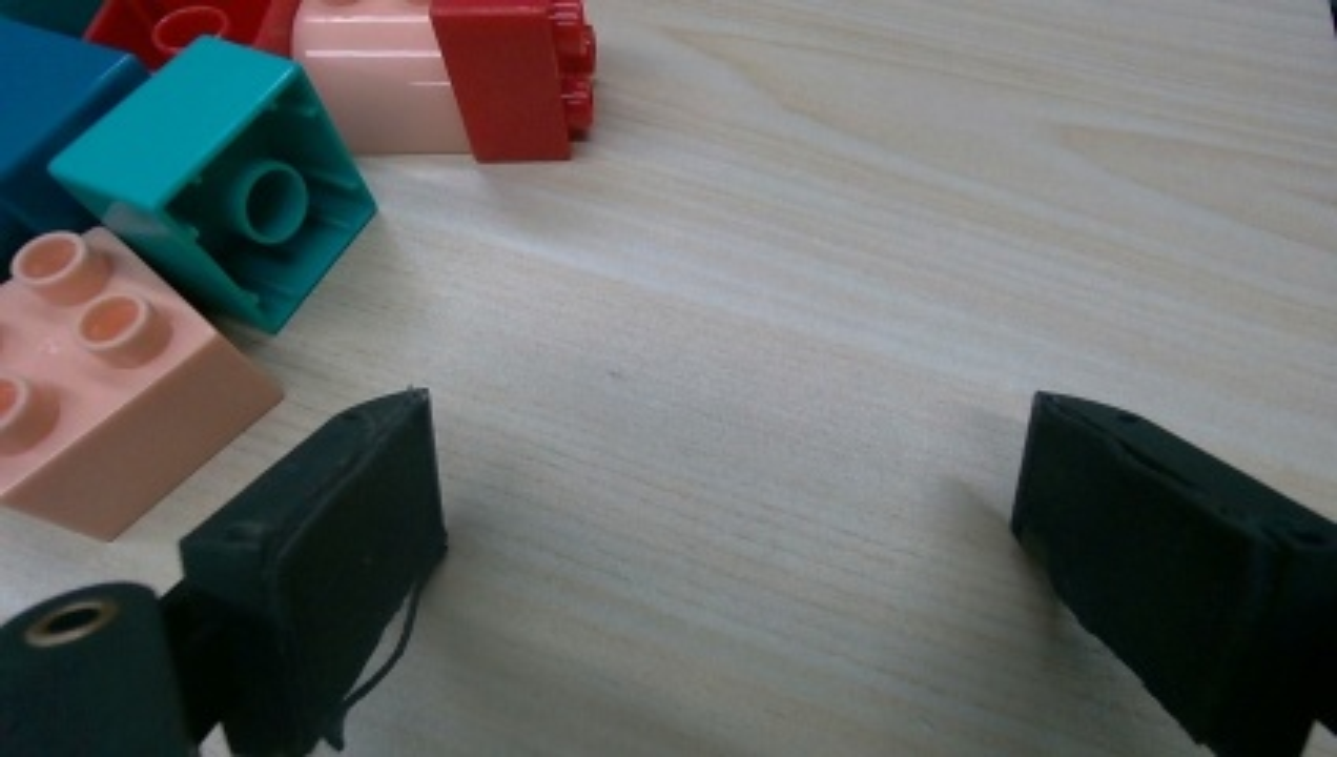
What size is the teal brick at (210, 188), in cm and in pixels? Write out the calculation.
Physical size ≈ 3.7 cm
Endpoints: (152, 260), (307, 73)
Size in pixels = √((307 − 152)² + (260 − 73)²) = 243 px
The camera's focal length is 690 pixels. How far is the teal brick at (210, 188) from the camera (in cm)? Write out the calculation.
Depth = focal length × physical size ÷ size in pixels = 690 × 3.7 ÷ 243 = 10.5 cm
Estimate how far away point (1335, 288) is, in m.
0.121
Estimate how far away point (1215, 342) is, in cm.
11.6
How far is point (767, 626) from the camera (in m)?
0.095
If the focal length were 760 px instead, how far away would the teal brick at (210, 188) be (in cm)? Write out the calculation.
Depth = focal length × physical size ÷ size in pixels = 760 × 3.7 ÷ 243 = 11.6 cm
